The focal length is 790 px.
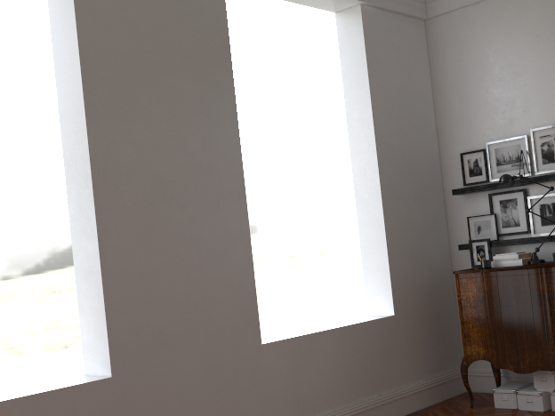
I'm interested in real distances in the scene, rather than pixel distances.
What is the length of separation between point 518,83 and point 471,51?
1.92 feet

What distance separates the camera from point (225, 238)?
5570mm

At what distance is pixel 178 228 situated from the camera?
528cm

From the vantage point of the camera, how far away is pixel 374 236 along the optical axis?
7.00m

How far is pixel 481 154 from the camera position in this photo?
732 cm

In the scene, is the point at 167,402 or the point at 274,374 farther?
the point at 274,374

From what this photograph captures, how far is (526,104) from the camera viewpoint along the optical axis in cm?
703

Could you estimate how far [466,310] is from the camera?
22.2ft

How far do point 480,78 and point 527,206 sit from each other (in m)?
1.29

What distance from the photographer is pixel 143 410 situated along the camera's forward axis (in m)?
4.91

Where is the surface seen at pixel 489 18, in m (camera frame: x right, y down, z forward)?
(1.96, -1.75, 7.27)

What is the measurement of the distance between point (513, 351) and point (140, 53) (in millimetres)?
3786

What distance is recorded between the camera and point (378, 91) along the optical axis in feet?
23.2

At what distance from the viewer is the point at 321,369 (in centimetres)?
612

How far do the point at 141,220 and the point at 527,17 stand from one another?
4052mm

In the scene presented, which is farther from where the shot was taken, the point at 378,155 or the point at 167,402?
the point at 378,155

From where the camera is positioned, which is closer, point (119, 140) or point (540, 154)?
point (119, 140)

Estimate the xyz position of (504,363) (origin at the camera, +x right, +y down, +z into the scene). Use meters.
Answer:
(1.90, 1.29, 6.48)

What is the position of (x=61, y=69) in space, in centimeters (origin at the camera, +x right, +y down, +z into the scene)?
(-136, -87, 505)

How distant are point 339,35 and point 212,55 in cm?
190

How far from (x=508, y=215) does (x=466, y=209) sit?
18.0 inches

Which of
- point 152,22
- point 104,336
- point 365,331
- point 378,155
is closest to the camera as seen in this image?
point 104,336

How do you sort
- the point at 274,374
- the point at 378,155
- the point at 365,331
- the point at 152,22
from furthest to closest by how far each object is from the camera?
the point at 378,155 → the point at 365,331 → the point at 274,374 → the point at 152,22
